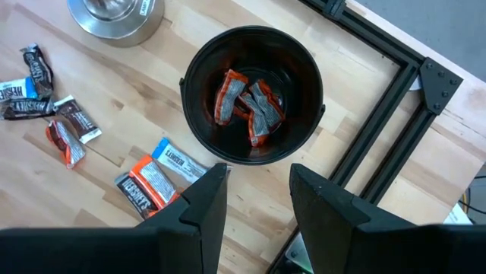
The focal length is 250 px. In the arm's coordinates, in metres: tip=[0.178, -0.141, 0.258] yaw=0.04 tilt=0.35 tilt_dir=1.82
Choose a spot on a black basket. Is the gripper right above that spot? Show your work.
Black basket: at (197, 84)
Spot straight below the gripper: (263, 148)
Gap right in the picture: about -0.080 m
Gap up in the picture: about 0.078 m
Picture right, in the arm's axes = (cos(yaw), sin(yaw)) = (cos(0.04), sin(0.04)) = (0.999, 0.040)
Picture up, in the arm's axes = (-sin(yaw), cos(yaw)) = (-0.040, 0.999)
Move = gap right * picture right + gap up * picture up = -0.080 * (0.999, 0.040) + 0.078 * (-0.040, 0.999) = (-0.083, 0.075) m
New position = tip + move = (0.178, -0.141) + (-0.083, 0.075) = (0.095, -0.066) m
Length of the move = sqrt((-0.083)^2 + 0.075^2) = 0.112 m
Lined up (within 0.02 m)? 0.112 >= 0.02, so no
